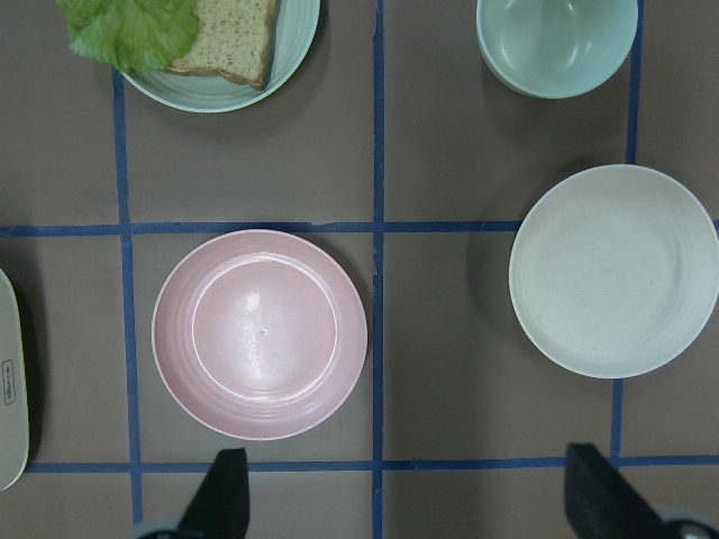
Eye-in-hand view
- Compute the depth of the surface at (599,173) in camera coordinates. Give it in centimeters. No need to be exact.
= 47
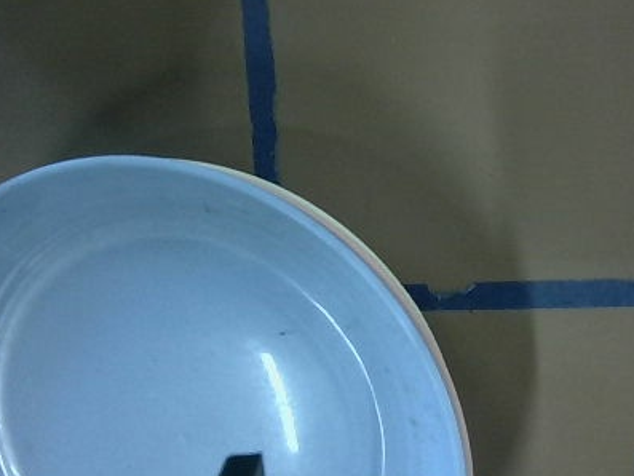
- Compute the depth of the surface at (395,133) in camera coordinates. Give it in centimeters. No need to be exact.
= 25
